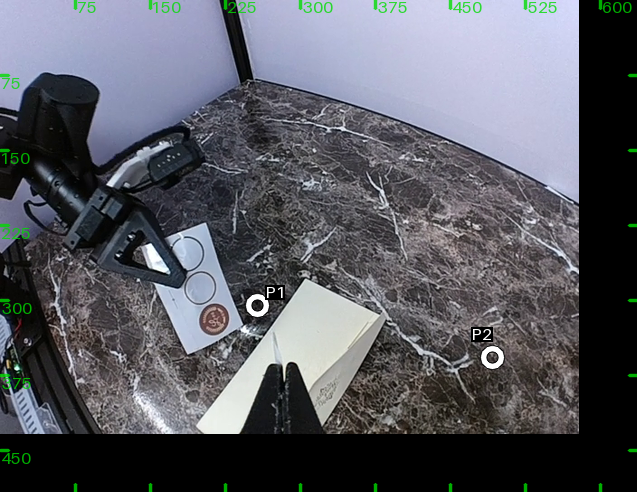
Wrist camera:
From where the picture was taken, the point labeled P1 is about 366 millimetres away.
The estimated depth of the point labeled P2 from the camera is 269 millimetres.
